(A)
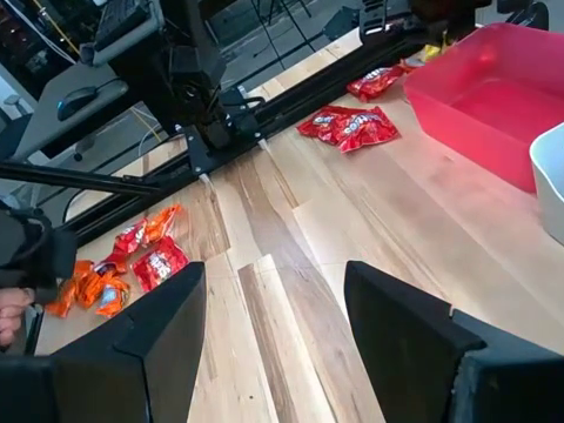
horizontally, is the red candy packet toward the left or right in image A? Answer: left
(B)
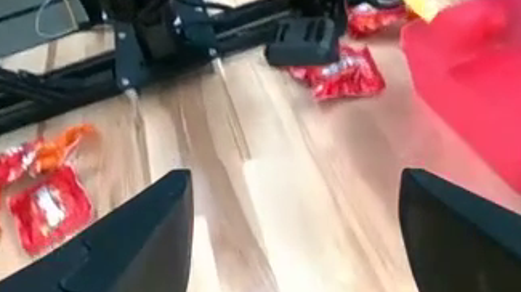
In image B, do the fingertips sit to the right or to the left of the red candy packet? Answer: left
